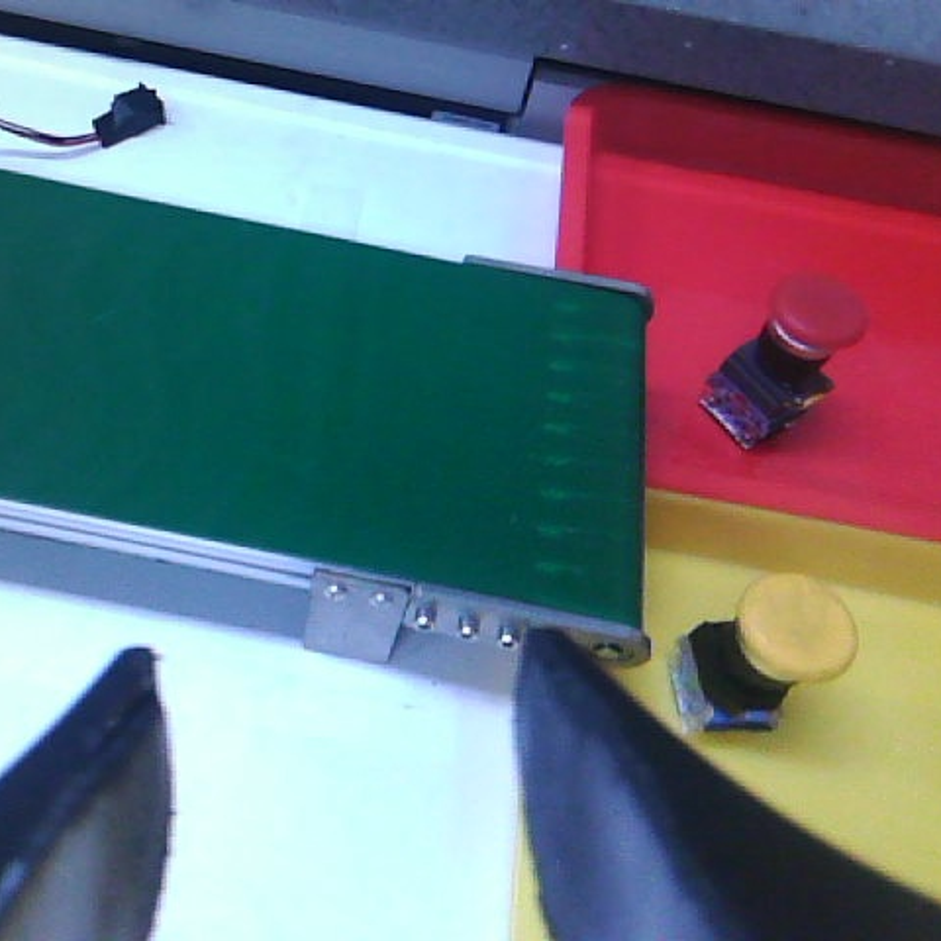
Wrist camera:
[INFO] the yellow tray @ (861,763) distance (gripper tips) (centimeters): 33
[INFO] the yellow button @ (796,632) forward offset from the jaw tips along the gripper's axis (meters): 0.18
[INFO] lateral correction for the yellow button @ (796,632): right
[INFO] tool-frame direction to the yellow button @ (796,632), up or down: down
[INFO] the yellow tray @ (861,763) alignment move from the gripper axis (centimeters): right: 20 and down: 17
